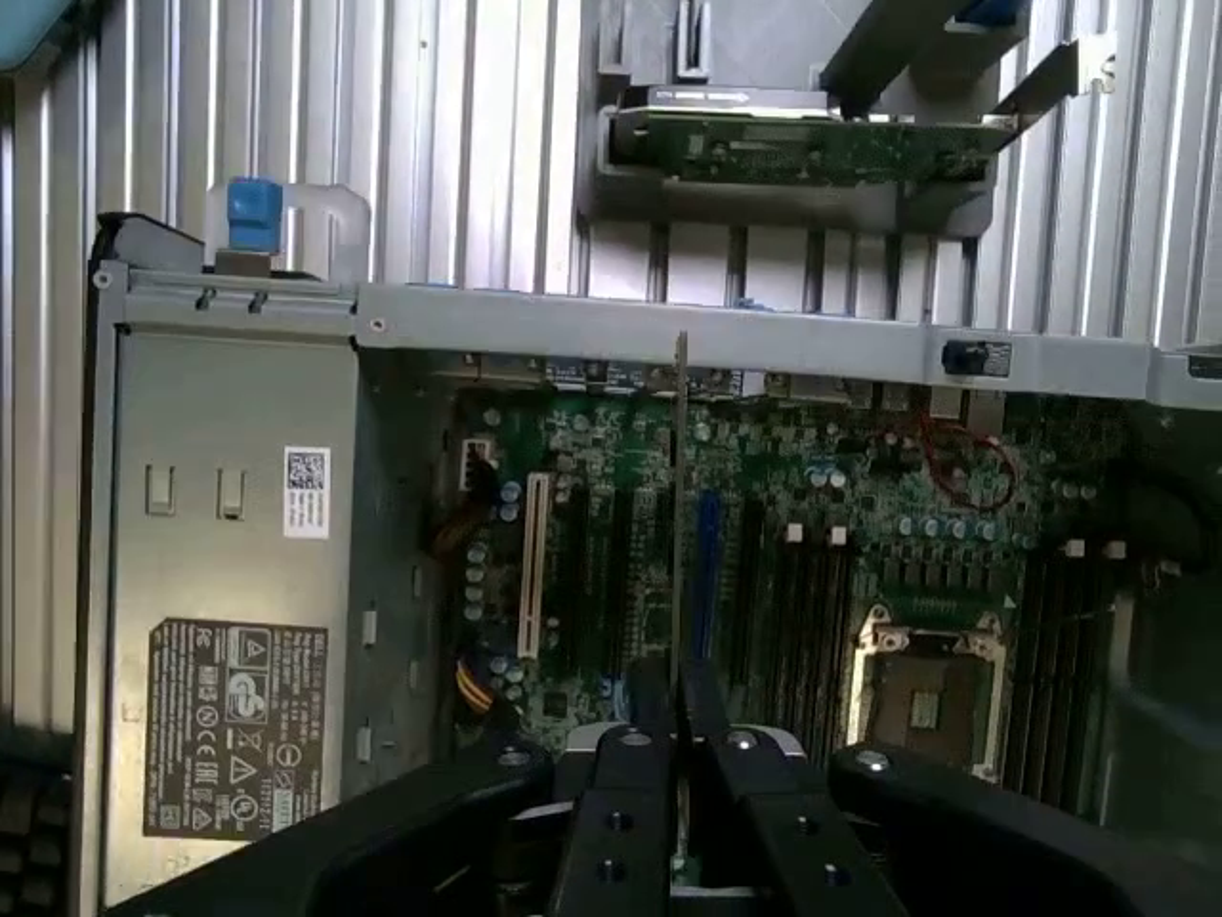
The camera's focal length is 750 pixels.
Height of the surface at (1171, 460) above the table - 0.05 metres.
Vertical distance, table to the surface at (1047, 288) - 0.00 metres.
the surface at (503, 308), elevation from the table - 0.17 metres.
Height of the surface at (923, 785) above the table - 0.29 metres.
